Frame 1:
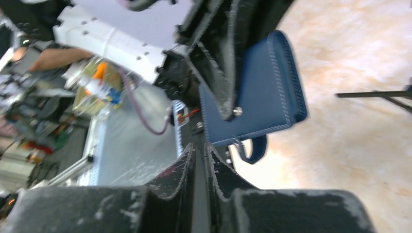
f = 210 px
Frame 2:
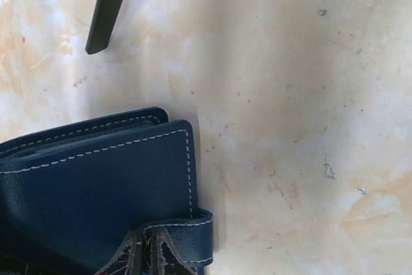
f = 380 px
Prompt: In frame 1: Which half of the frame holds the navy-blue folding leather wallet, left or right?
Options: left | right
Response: right

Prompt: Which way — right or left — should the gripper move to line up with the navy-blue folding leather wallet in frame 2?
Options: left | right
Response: left

